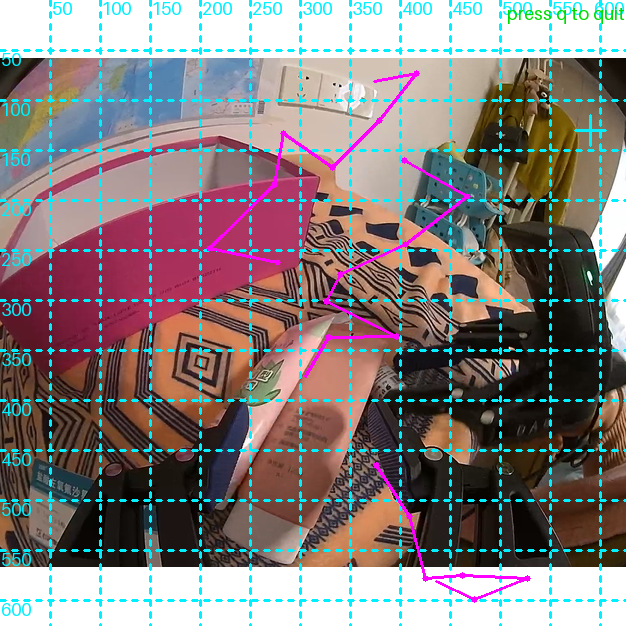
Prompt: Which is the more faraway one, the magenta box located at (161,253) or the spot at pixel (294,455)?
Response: the magenta box located at (161,253)

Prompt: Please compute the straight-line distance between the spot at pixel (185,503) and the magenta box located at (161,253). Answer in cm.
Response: 15.8 cm

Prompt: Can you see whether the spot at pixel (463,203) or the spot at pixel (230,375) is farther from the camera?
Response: the spot at pixel (463,203)

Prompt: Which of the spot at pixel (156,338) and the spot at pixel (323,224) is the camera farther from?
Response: the spot at pixel (323,224)

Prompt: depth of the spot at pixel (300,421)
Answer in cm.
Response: 12.7 cm

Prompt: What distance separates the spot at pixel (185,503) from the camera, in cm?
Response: 4.8 cm

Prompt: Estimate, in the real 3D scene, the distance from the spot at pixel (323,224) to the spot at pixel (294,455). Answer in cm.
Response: 31.1 cm

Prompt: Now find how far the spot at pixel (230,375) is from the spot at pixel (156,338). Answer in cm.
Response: 7.3 cm

